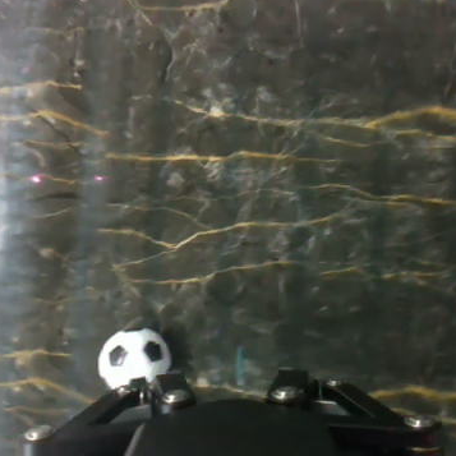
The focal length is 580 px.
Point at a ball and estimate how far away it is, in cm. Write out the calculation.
Pixel: (133, 357)
Opposite edges: (98, 363), (168, 348)
Size in pixels = √((168 − 98)² + (363 − 348)²) = 72 px
True size ≈ 3.6 cm
Depth = focal length × true size ÷ size in pixels = 580 × 3.6 ÷ 72 = 29.0 cm
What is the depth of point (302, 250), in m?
0.31
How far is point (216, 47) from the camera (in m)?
0.31
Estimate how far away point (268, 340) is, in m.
0.31
